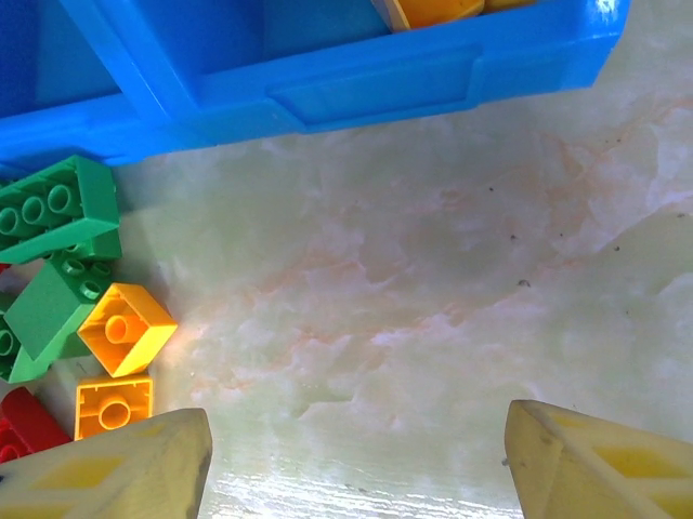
Discarding the one that sits lower in the picture, which of the green brick at (63, 205) or the orange lego at (128, 327) is kept?
[A] the green brick
[B] the orange lego
-> [A]
If the blue tray at (167, 81) were pushed directly away from the centre of the photo, which way would it move in the image, left or right?
[A] right
[B] left
-> [B]
